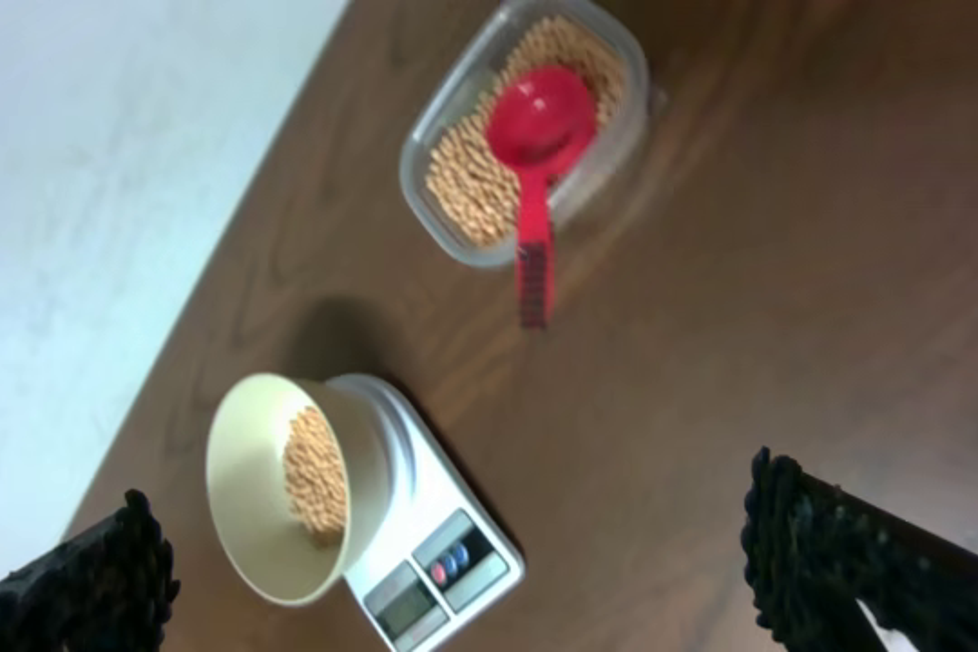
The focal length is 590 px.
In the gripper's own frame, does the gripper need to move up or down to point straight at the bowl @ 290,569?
Down
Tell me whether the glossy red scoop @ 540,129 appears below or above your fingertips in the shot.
Above
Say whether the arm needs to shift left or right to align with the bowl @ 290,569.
Left
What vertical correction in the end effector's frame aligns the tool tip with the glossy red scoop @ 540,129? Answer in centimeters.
3.0 centimeters up
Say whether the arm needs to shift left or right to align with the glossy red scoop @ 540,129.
Right
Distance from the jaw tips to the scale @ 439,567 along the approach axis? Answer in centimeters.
25.4 centimeters
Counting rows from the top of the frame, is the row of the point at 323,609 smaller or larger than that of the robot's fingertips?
Larger
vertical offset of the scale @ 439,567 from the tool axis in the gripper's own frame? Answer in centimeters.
28.0 centimeters down
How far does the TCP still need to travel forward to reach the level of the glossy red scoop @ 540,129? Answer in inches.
11.8 inches
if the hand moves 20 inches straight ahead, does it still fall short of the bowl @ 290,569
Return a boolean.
False
